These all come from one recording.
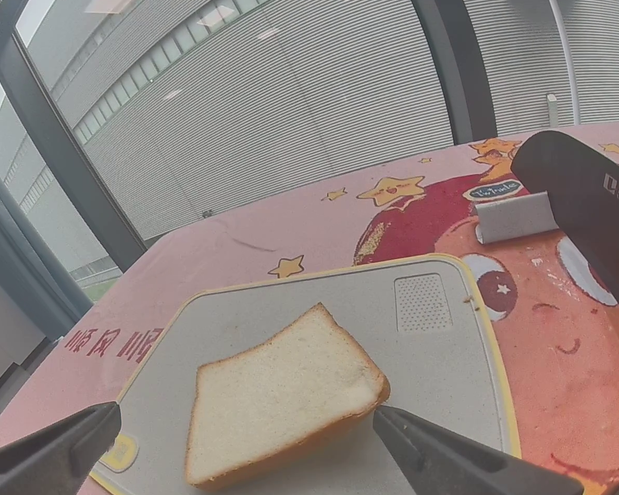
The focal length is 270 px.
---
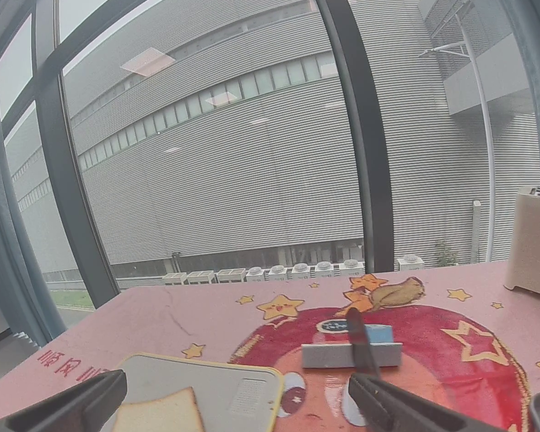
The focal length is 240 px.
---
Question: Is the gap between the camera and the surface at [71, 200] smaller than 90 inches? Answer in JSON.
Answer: {"result": true}

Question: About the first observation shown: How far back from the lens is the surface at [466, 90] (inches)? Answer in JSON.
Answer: {"result_in": 21.9}

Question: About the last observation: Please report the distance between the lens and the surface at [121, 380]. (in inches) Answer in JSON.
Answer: {"result_in": 2.8}

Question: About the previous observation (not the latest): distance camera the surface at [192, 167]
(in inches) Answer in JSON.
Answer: {"result_in": 38.0}

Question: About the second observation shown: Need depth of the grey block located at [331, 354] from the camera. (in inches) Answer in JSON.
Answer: {"result_in": 9.6}

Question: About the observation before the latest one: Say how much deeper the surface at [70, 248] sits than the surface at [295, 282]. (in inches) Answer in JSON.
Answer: {"result_in": 44.2}

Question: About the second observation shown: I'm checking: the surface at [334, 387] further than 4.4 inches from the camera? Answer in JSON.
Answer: {"result": true}

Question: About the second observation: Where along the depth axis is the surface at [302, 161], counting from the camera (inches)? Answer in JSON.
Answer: {"result_in": 34.8}

